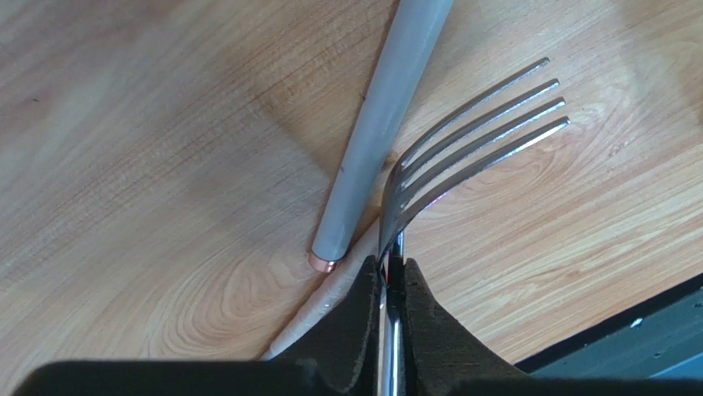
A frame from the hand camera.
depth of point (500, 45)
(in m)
About 0.116 m.
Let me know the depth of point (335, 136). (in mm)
About 126 mm.
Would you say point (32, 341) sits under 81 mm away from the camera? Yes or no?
No.
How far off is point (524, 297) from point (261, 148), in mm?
About 150 mm.
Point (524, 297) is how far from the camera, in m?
About 0.220 m.
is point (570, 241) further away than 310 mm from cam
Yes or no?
No.
